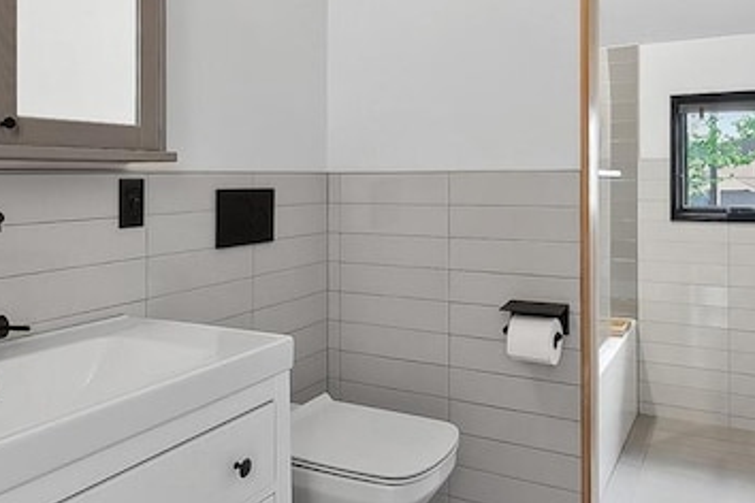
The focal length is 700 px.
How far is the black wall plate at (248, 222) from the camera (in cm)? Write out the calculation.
Edges: (245, 188), (245, 246)
Actual size ≈ 16.5 cm
Size in pixels = 246 - 188 = 58 px
Distance = focal length * actual size / size in pixels = 700 * 16.5 / 58 = 199.1 cm
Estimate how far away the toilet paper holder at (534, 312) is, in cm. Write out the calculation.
Edges: (499, 311), (569, 317)
Actual size ≈ 20.0 cm
Size in pixels = sqrt((569 - 499)^2 + (317 - 311)^2) = 70 px
Distance = focal length * actual size / size in pixels = 700 * 20.0 / 70 = 200.0 cm
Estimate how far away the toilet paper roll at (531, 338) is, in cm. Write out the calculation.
Edges: (505, 341), (564, 341)
Actual size ≈ 16.4 cm
Size in pixels = 564 - 505 = 59 px
Distance = focal length * actual size / size in pixels = 700 * 16.4 / 59 = 194.6 cm
